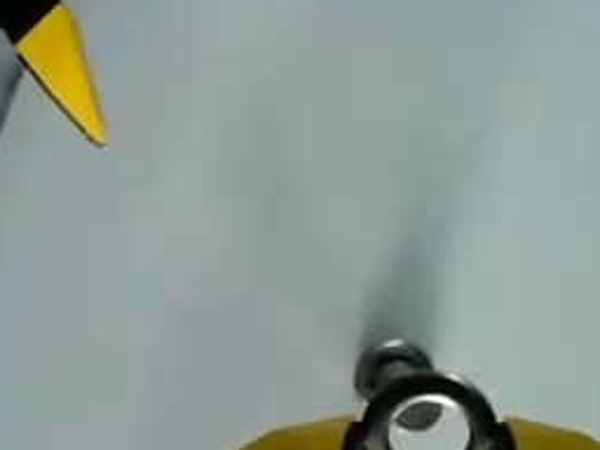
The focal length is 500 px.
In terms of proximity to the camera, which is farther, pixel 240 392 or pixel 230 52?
pixel 230 52

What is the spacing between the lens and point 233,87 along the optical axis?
243 mm

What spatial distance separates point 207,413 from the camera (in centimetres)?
22.2

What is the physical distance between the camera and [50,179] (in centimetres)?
24.4

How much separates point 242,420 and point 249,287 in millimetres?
63

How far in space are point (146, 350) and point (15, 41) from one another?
0.490 feet

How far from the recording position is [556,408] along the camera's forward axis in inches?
8.26

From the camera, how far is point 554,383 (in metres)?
0.212

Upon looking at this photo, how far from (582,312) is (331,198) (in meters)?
0.137

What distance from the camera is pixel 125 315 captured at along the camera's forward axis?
231mm

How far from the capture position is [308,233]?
0.230 metres

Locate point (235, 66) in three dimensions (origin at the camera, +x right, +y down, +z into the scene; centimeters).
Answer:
(-3.5, -7.9, 24.5)

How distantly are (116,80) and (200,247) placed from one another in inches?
4.04

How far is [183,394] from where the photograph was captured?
224 mm

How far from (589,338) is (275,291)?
0.156 metres

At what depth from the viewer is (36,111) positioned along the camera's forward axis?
25.1cm

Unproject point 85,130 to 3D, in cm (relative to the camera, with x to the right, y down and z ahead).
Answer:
(-7.5, -3.1, 15.8)

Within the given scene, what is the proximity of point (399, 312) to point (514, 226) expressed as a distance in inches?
2.76

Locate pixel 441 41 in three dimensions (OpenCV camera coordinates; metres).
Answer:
(0.071, -0.097, 0.240)
